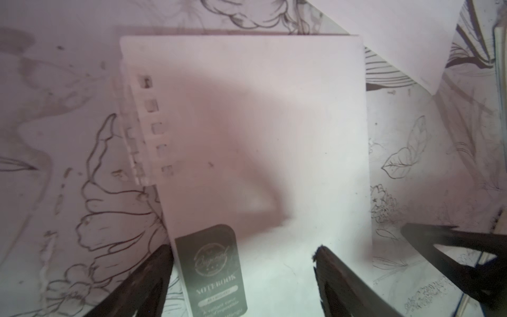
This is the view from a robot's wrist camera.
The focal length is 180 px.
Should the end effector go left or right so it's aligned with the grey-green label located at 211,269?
left

